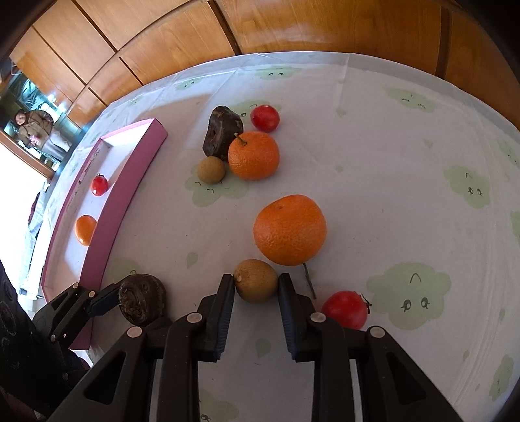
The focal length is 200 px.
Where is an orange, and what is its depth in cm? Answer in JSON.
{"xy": [289, 229], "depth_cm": 10.0}
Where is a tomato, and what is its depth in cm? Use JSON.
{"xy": [264, 116], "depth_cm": 16.0}
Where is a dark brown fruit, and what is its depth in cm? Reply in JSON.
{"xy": [226, 123], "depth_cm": 14.6}
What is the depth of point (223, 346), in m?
0.075
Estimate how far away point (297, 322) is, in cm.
7.6
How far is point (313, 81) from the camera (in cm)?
18.8
